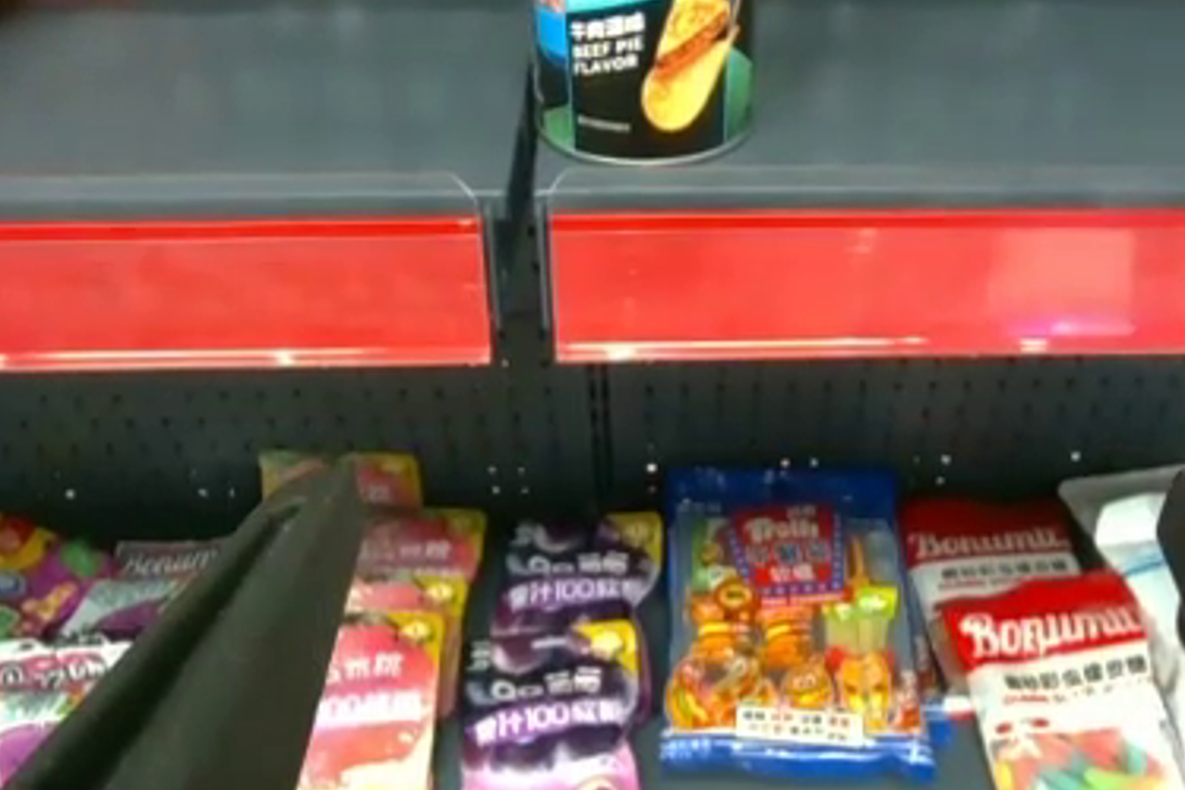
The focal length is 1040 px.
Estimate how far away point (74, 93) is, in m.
0.327
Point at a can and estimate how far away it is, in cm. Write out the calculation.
Location: (646, 23)
Edges: (535, 63), (750, 63)
Apparent size = 750 - 535 = 215 px
Real size: about 5.9 cm
Depth = focal length * real size / apparent size = 1040 * 5.9 / 215 = 28.5 cm
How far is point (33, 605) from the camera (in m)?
0.700
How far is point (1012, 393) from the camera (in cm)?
71.5
